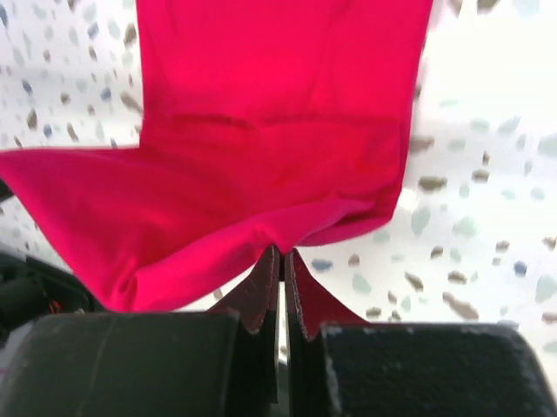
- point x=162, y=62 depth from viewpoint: 0.292 m.
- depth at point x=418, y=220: 0.260 m.
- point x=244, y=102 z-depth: 0.273 m.
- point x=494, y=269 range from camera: 0.249 m.
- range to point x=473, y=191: 0.239 m.
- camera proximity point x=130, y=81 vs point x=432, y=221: Point x=432, y=221.
